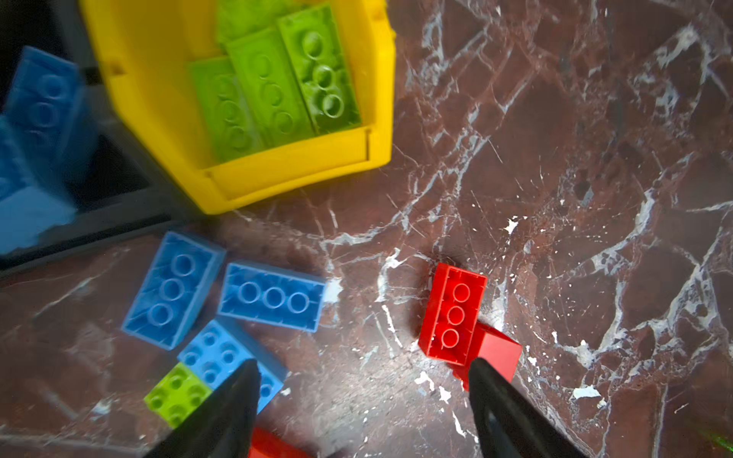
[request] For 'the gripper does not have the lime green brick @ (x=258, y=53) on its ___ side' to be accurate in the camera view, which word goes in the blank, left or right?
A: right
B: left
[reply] A
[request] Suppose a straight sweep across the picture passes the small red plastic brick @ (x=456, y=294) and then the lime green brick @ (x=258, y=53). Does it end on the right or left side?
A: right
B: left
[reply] B
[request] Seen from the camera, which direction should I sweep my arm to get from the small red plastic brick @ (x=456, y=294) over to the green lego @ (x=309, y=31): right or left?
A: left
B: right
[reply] A
